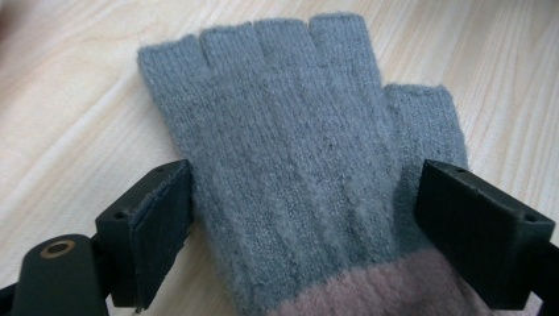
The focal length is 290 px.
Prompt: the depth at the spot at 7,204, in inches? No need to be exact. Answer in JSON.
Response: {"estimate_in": 4}

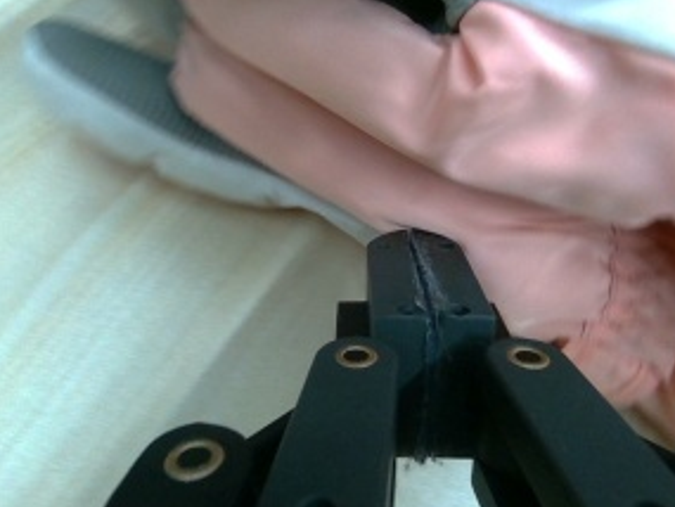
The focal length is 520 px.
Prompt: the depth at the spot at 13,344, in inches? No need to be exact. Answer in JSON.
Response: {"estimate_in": 5}

